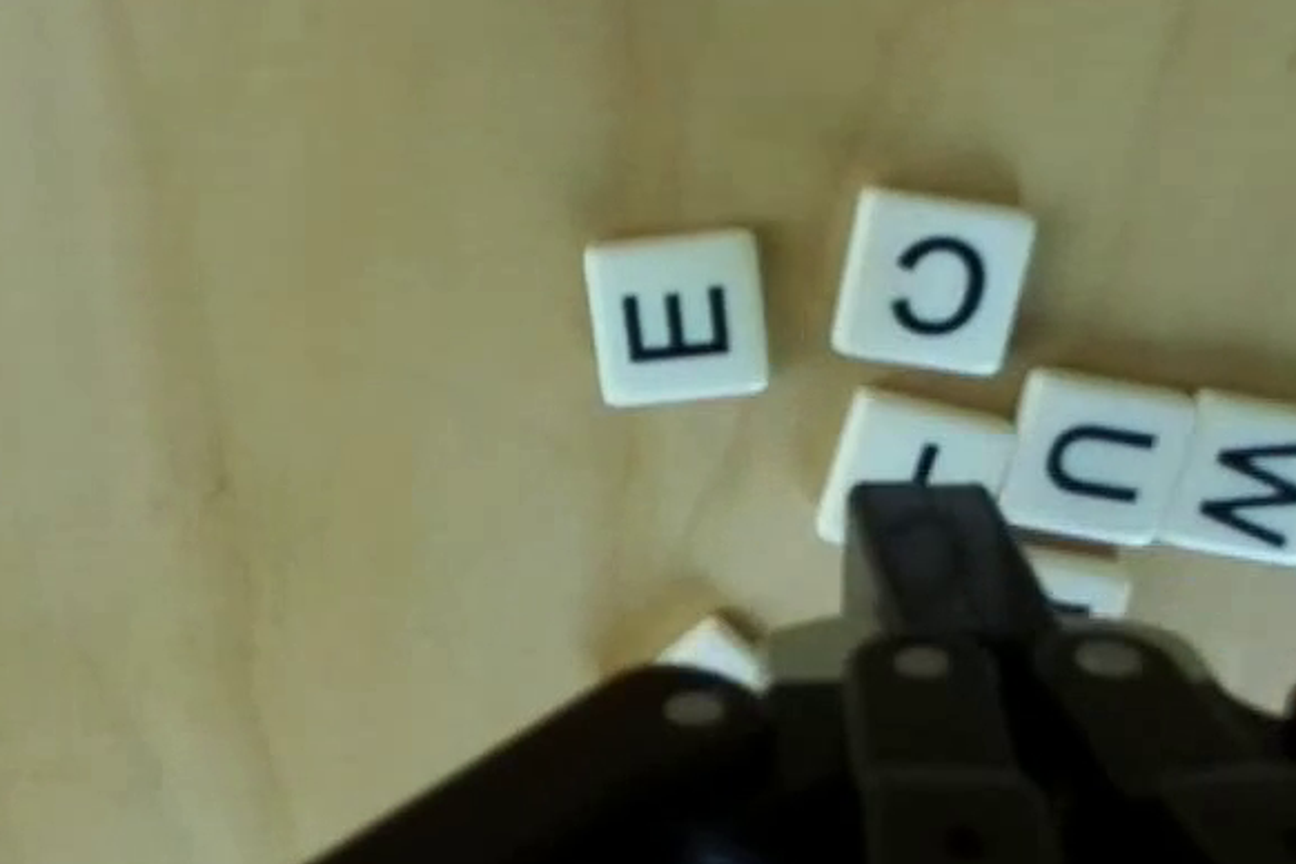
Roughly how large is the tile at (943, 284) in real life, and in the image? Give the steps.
Real span: about 1.9 cm
Edge pixels: (844, 266), (1017, 299)
Span in pixels = sqrt((1017 - 844)^2 + (299 - 266)^2) = 176 px
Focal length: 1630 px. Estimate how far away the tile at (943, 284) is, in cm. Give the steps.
Distance = focal length * real span / span in pixels = 1630 * 1.9 / 176 = 17.6 cm
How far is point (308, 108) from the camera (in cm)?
17.3
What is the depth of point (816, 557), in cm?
19.3
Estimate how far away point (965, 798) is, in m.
0.102
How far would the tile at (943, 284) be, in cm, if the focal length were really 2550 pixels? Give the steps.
Distance = focal length * real span / span in pixels = 2550 * 1.9 / 176 = 27.5 cm
